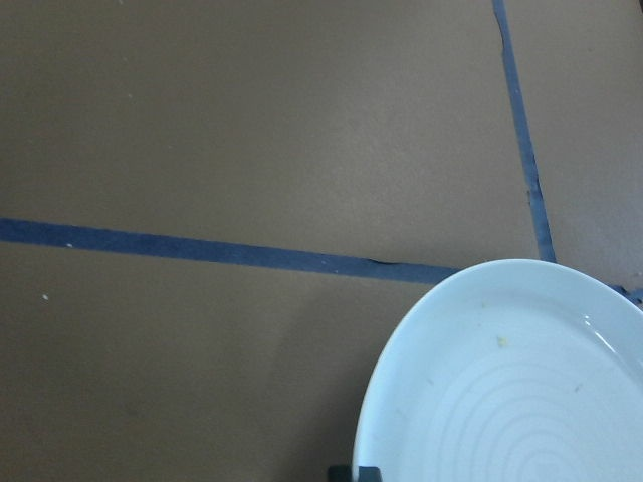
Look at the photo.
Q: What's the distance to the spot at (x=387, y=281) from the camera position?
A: 22.2 centimetres.
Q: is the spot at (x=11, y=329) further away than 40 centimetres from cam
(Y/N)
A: N.
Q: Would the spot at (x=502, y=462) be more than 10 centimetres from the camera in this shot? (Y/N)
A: Y.
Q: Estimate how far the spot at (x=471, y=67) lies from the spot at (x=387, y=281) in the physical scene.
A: 15.8 centimetres.
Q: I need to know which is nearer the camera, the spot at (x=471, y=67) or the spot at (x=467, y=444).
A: The spot at (x=467, y=444).
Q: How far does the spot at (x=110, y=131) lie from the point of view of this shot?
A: 20.9 centimetres.
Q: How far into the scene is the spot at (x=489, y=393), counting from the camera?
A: 19.9 centimetres.
